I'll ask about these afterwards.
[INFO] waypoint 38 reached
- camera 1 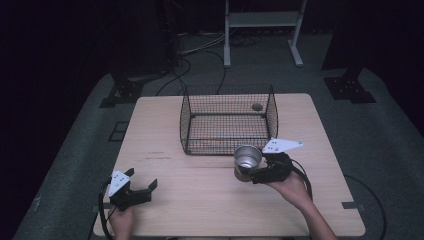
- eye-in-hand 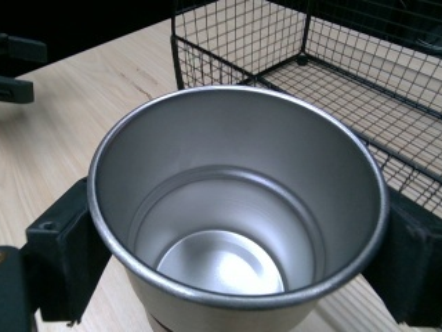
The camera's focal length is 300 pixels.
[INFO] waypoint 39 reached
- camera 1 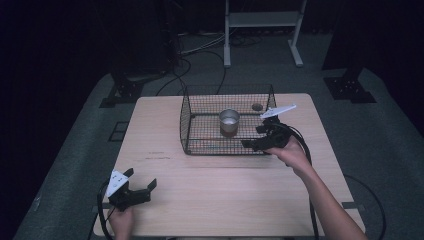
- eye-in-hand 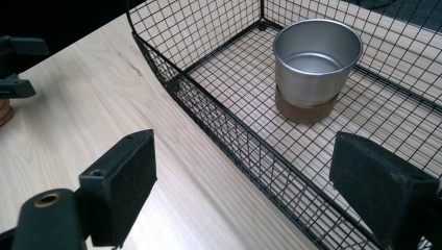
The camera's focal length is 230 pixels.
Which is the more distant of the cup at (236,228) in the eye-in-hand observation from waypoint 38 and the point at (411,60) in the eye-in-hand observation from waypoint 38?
The point at (411,60) in the eye-in-hand observation from waypoint 38.
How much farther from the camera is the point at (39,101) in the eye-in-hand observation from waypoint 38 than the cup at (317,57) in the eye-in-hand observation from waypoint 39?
133 millimeters.
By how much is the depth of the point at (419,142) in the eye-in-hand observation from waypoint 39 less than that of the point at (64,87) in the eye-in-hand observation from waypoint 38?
176 millimeters.
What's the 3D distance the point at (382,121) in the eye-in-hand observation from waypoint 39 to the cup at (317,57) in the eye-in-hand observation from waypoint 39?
103 millimeters.
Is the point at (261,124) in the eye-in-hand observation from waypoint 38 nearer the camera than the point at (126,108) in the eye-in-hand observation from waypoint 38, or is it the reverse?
The point at (261,124) in the eye-in-hand observation from waypoint 38.
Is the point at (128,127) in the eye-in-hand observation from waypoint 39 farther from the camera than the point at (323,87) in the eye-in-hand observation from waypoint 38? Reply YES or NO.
NO.
